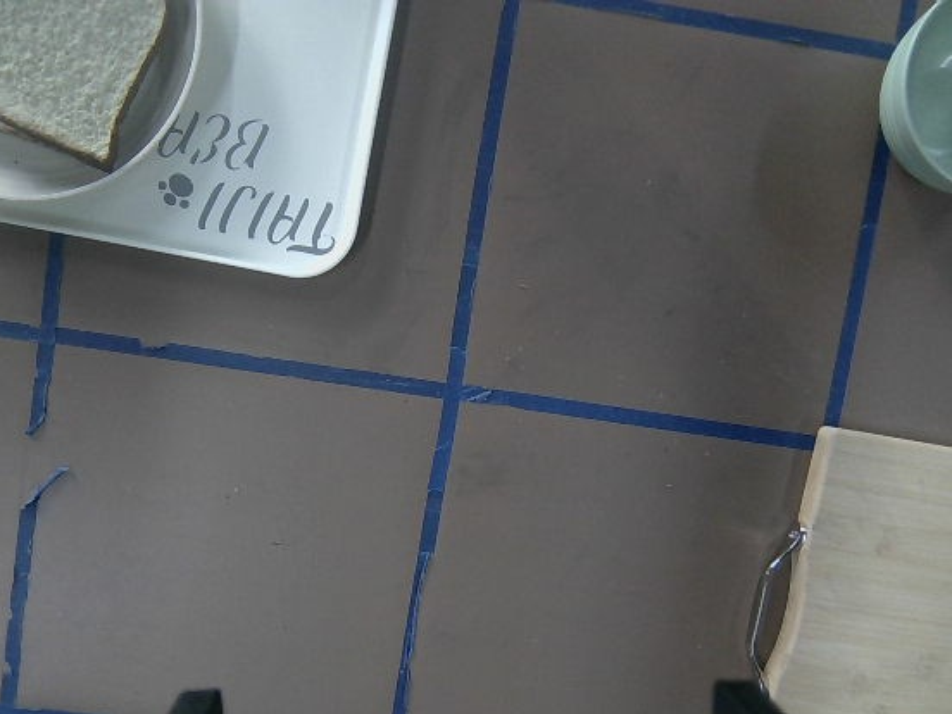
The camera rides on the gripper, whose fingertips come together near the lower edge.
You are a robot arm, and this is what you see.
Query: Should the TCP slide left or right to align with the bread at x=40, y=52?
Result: left
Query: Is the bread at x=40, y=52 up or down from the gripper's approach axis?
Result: up
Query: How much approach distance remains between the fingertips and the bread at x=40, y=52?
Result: around 0.289 metres
